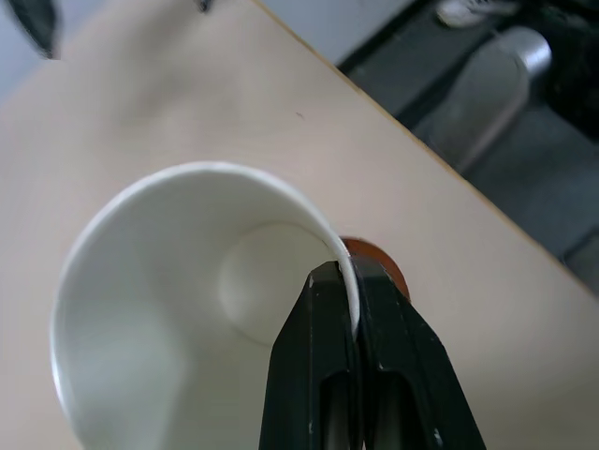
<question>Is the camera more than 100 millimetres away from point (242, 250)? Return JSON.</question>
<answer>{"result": true}</answer>
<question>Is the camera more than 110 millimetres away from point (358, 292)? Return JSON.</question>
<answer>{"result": false}</answer>
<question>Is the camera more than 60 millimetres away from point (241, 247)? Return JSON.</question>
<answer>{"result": true}</answer>
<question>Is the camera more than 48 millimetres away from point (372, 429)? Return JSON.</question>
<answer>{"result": true}</answer>
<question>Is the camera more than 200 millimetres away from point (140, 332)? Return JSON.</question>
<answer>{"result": false}</answer>
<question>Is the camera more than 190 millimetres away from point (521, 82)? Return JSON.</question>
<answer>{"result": true}</answer>
